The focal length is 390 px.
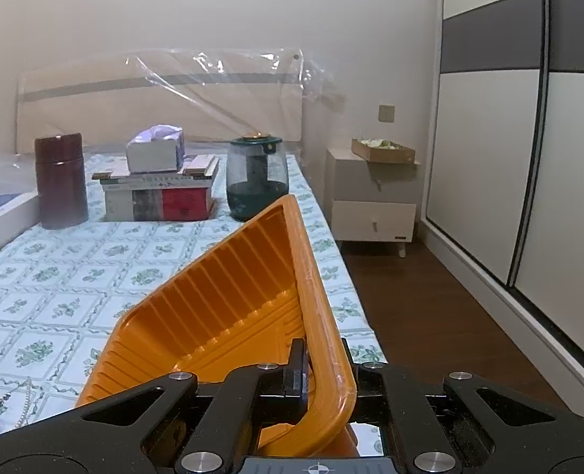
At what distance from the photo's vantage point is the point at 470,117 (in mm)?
1578

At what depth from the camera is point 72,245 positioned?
24.76 inches

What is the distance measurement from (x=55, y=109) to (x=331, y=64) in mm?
1459

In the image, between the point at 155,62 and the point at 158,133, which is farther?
the point at 155,62

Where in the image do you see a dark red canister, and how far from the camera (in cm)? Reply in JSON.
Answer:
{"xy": [61, 180], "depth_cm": 70.4}

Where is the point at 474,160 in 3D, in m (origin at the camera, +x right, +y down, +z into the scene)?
(0.772, -0.331, 1.558)

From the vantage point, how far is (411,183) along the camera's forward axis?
1748 millimetres

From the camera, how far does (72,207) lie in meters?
0.73

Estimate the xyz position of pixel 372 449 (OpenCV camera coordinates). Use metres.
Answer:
(0.051, 0.138, 0.230)

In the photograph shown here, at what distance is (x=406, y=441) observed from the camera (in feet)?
0.20

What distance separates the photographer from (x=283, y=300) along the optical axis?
316mm

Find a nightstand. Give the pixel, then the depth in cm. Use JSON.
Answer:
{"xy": [372, 199], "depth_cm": 176.8}

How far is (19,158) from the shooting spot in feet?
5.51

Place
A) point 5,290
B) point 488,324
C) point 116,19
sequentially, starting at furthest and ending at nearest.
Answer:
1. point 116,19
2. point 488,324
3. point 5,290

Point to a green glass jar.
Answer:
(258,180)

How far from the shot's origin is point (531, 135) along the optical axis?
1148mm

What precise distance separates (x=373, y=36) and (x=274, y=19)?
0.50 m

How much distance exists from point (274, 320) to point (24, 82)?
88.63 inches

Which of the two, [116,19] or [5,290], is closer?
[5,290]

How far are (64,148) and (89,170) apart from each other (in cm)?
63.0
